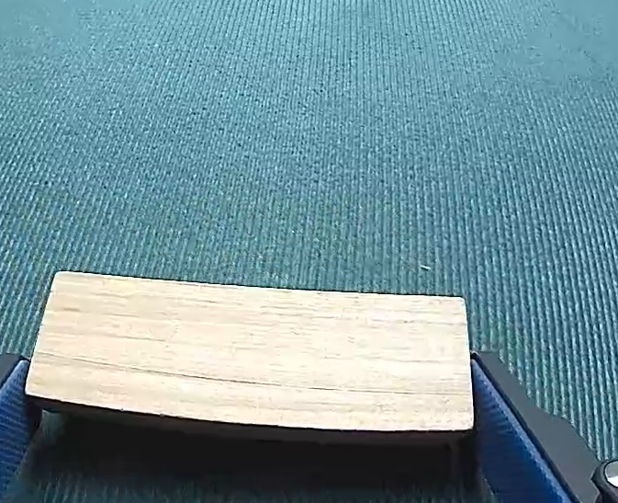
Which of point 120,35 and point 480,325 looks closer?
point 480,325

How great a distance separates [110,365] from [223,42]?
128 millimetres

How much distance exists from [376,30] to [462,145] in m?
0.061

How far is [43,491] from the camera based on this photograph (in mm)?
108

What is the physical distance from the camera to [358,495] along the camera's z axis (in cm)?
11.2

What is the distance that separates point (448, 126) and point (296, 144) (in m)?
0.048

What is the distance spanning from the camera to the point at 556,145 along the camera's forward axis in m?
0.167

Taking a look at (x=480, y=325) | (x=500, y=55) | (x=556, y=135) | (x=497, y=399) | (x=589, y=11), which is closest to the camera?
(x=497, y=399)

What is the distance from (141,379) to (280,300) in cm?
3.2

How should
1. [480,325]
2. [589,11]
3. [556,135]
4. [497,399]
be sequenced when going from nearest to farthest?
[497,399] → [480,325] → [556,135] → [589,11]

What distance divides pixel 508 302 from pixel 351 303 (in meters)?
0.047

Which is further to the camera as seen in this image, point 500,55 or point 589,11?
point 589,11

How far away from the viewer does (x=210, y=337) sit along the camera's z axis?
110 mm

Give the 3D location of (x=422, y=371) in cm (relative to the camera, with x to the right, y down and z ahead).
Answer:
(2.3, 2.4, 10.9)

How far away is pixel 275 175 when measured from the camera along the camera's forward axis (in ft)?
0.512

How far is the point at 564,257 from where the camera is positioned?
145 mm

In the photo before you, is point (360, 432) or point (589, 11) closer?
point (360, 432)

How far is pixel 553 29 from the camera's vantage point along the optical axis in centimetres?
20.3

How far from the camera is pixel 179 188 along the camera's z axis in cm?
15.3

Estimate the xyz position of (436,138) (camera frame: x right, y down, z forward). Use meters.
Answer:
(0.039, -0.033, 0.166)

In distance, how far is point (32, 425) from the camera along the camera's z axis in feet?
0.340

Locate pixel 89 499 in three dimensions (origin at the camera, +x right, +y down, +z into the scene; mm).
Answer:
(-46, 55, 108)
